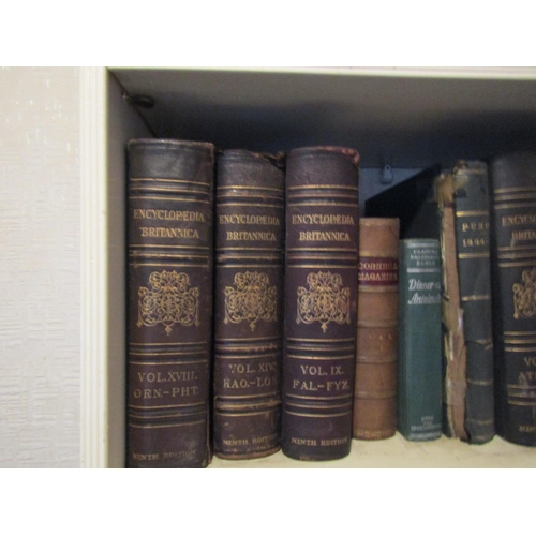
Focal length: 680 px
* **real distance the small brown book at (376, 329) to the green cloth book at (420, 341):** 0.045m
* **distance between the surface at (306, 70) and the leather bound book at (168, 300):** 0.229m
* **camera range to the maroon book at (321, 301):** 0.627m
